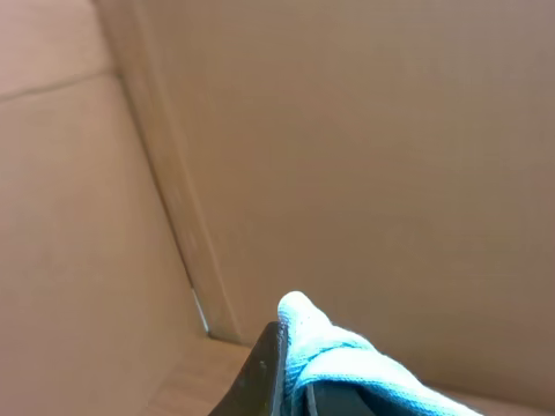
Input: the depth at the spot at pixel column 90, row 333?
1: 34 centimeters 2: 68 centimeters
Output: 2
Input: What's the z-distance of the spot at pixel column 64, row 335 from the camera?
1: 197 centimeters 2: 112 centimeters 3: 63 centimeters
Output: 3
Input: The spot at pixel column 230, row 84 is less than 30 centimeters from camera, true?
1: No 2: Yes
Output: 1
